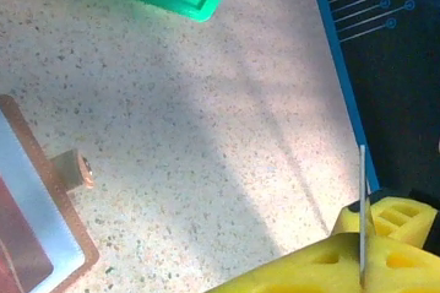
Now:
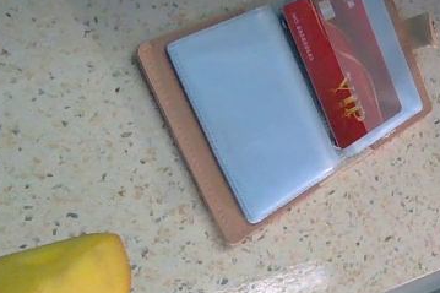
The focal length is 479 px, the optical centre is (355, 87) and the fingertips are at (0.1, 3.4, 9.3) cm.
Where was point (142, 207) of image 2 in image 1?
out of view
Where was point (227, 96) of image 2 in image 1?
out of view
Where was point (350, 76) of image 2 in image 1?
out of view
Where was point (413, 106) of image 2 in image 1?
[71, 260]
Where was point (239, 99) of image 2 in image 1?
out of view
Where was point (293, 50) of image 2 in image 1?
out of view
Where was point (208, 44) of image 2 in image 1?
out of view
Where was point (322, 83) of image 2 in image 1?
out of view
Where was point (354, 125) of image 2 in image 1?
out of view
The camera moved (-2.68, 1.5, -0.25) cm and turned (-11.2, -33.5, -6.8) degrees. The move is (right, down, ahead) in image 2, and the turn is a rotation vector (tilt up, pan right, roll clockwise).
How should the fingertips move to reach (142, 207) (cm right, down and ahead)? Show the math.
Match in image 1: out of view, so can't triangulate
Depth ≈ 21.1 cm
Right of the camera = (x - centre x) × depth / focal length = (142 - 355) × 21.1 / 479 = -9.4 cm
Down from the camera = (y - centre y) × depth / focal length = (207 - 87) × 21.1 / 479 = 5.3 cm
From the fingertips = (right, down, depth) - fingertips = (-9.4, 5.3, 21.1) - (0.1, 3.4, 9.3) = (-9.5, 1.9, 11.8) cm
Would closing now pinch that exact spot? no
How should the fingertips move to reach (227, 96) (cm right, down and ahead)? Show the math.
Match in image 1: out of view, so can't triangulate
Depth ≈ 23.2 cm
Right of the camera = (x - centre x) × depth / focal length = (227 - 355) × 23.2 / 479 = -6.2 cm
Down from the camera = (y - centre y) × depth / focal length = (96 - 87) × 23.2 / 479 = 0.4 cm
From the fingertips = (right, down, depth) - fingertips = (-6.2, 0.4, 23.2) - (0.1, 3.4, 9.3) = (-6.3, -3.0, 13.9) cm
Would closing now pinch that exact spot? no
